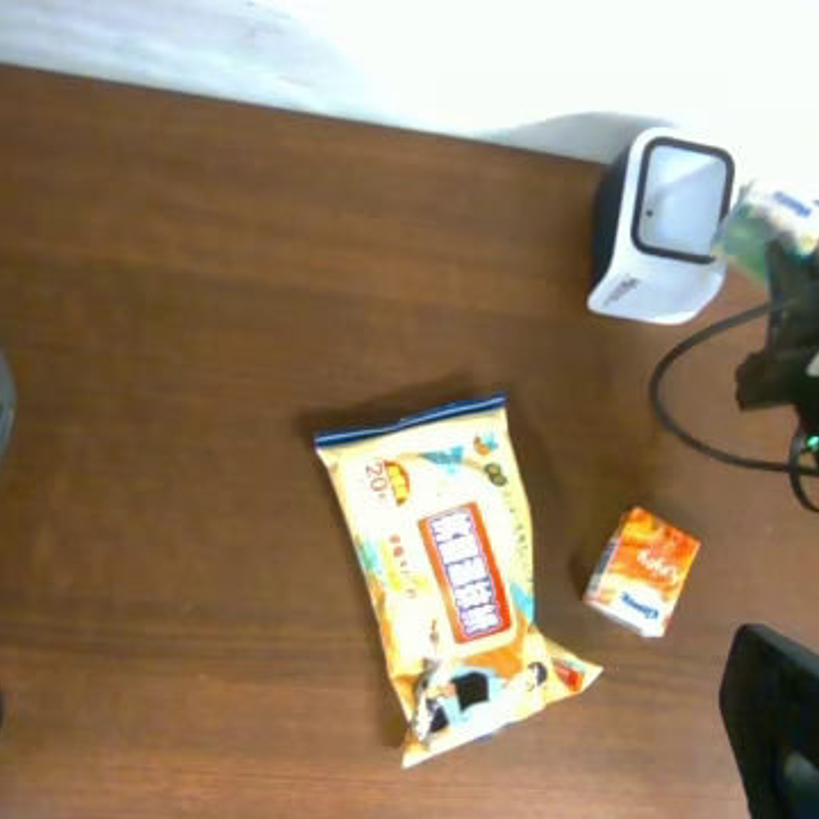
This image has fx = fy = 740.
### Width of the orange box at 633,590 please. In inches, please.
2.2 in

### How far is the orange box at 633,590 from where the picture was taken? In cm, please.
51.3 cm

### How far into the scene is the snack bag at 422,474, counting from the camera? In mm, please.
498 mm

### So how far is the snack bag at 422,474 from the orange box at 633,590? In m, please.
0.170 m

